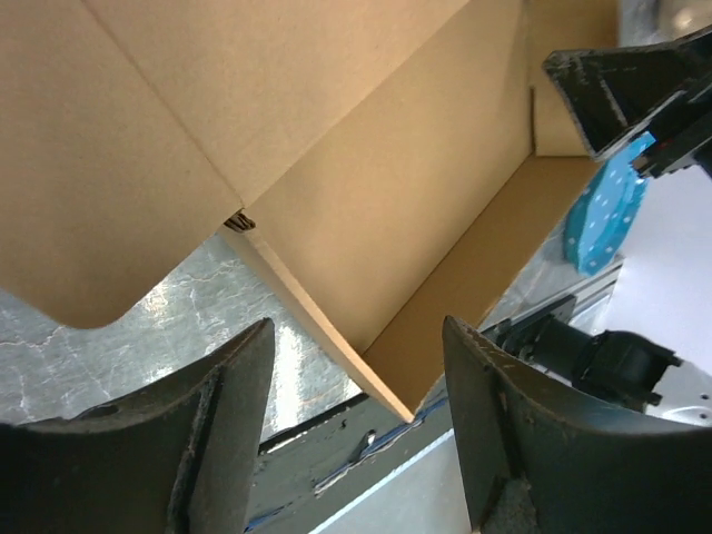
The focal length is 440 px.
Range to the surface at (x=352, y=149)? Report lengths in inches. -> Somewhere near 9 inches.
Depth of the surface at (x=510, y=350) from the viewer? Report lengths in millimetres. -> Roughly 505 millimetres from the viewpoint.
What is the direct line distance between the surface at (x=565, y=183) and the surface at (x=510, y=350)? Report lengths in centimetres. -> Approximately 23 centimetres.
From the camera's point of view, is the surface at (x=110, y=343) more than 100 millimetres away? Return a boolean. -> true
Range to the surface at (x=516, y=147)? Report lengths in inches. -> The depth is 14 inches.
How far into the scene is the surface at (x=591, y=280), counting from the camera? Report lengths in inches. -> 26 inches.
